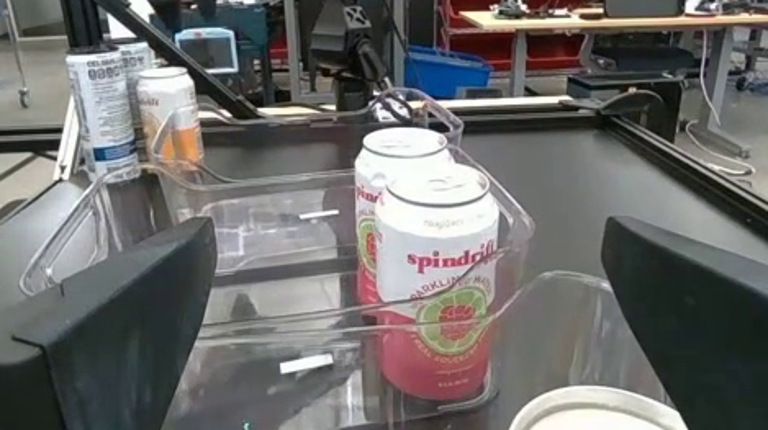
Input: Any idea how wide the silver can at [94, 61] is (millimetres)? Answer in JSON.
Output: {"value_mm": 54}
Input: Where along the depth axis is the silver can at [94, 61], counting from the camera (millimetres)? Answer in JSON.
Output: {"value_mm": 549}
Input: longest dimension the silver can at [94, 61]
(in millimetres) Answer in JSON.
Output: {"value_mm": 134}
